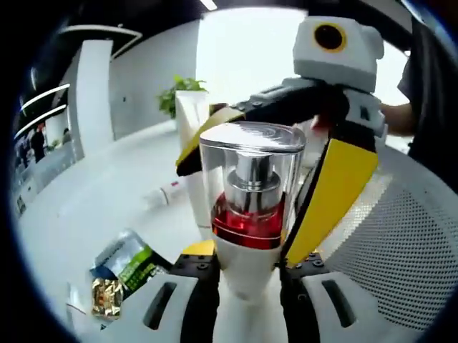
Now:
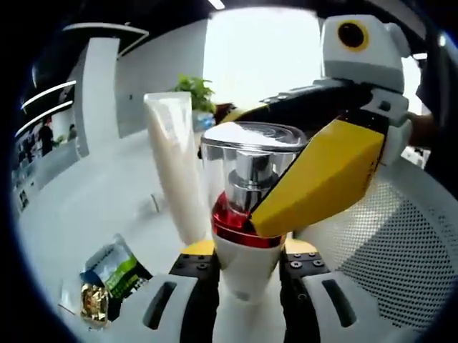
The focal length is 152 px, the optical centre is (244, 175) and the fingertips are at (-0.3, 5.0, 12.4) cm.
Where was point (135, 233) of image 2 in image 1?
[146, 225]
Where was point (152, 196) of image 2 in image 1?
[161, 189]
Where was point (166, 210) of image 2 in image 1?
[176, 202]
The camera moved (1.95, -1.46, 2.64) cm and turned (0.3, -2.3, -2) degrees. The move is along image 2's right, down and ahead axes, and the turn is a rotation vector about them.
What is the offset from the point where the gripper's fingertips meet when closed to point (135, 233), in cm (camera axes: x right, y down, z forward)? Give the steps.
In image 1: (146, 225)
Lens distortion: too large to triangulate
Estimated depth ≈ 19.0 cm
Right of the camera ≈ -18.0 cm
Down from the camera ≈ 9.5 cm
From the fingertips = (right, down, depth) - fingertips = (-18.0, 9.5, 19.0) - (-0.3, 5.0, 12.4) = (-17.7, 4.5, 6.6) cm
Between the fingers? no
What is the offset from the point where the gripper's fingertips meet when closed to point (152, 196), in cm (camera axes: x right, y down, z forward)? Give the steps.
In image 1: (161, 189)
Lens distortion: too large to triangulate
Estimated depth ≈ 23.4 cm
Right of the camera ≈ -16.5 cm
Down from the camera ≈ 3.8 cm
From the fingertips = (right, down, depth) - fingertips = (-16.5, 3.8, 23.4) - (-0.3, 5.0, 12.4) = (-16.2, -1.2, 11.0) cm
Between the fingers? no
